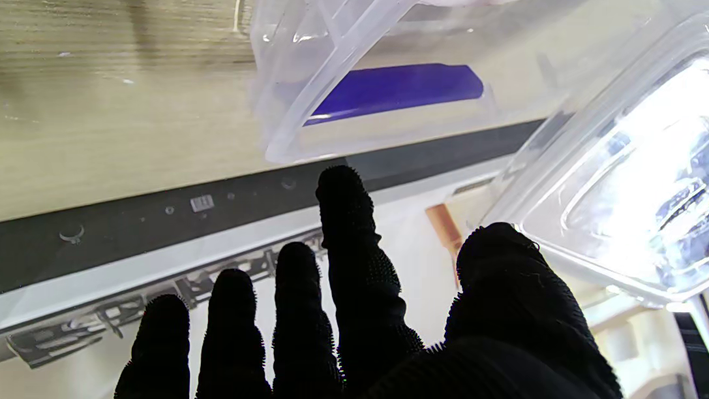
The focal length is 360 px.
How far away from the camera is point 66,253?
34.6 cm

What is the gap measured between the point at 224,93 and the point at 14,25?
0.383ft

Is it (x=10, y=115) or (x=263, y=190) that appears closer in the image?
(x=10, y=115)

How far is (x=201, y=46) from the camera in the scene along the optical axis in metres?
0.18

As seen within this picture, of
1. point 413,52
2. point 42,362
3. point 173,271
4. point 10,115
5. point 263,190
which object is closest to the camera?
point 10,115

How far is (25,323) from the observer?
0.31 meters

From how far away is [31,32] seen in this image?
13.0 cm

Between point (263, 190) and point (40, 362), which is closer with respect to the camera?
point (40, 362)

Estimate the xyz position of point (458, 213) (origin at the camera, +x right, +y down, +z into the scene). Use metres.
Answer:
(0.192, 0.027, 0.690)

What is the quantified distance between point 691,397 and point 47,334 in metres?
1.27

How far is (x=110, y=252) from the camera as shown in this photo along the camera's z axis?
0.37 m

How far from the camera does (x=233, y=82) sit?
0.732ft

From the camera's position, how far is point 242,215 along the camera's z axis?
460mm

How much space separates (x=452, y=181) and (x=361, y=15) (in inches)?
25.08

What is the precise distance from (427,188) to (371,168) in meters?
0.12

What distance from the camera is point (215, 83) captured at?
21.7 centimetres

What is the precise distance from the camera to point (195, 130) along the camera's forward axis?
0.27 m

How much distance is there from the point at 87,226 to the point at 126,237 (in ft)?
0.13

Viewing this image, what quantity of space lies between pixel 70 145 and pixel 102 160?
4.2 cm

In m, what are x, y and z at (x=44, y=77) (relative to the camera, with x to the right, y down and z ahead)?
(-0.148, -0.058, 0.157)

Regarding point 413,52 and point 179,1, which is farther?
point 413,52

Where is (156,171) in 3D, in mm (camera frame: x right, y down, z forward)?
(-195, -28, 336)

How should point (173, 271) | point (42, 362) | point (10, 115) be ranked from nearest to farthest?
point (10, 115) → point (42, 362) → point (173, 271)
